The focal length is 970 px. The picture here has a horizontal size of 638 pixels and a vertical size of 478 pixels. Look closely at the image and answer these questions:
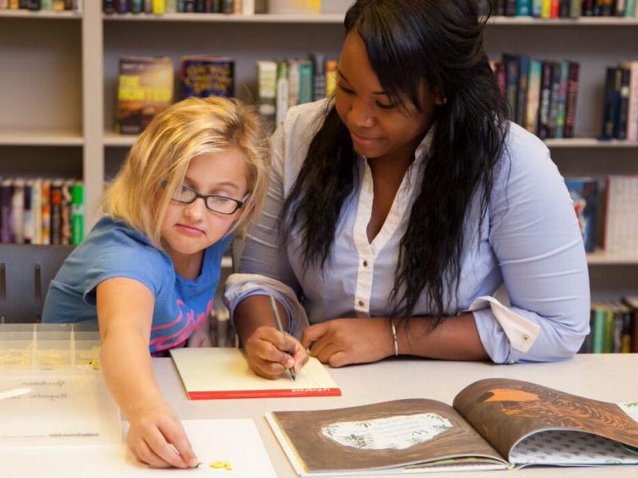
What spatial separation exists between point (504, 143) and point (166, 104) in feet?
5.04

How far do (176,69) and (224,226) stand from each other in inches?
65.7

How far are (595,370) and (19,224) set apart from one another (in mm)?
1871

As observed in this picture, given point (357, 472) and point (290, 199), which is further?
point (290, 199)

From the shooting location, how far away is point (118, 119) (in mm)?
2808

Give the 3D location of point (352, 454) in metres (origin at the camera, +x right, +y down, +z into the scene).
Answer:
(0.04, 0.24, 1.07)

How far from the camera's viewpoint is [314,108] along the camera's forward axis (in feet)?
5.36

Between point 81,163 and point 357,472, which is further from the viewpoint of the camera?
point 81,163

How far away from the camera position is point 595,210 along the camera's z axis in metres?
3.03

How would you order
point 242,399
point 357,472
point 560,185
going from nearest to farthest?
1. point 357,472
2. point 242,399
3. point 560,185

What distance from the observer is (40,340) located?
1.27 metres

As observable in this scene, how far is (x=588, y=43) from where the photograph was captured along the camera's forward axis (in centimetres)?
312

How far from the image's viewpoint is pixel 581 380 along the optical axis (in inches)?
55.4

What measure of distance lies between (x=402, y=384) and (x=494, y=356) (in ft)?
0.58

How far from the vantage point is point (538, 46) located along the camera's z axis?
3095 millimetres

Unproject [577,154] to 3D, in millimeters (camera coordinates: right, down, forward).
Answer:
(844, -278, 3206)

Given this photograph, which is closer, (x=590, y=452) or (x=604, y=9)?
(x=590, y=452)

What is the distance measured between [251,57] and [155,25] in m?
0.31

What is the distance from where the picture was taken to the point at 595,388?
4.50 feet

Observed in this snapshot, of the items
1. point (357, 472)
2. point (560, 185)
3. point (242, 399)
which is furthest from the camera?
point (560, 185)

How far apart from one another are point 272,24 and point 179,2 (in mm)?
361

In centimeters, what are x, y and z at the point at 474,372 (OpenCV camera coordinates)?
(23, 19, 142)

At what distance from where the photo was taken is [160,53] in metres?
2.97
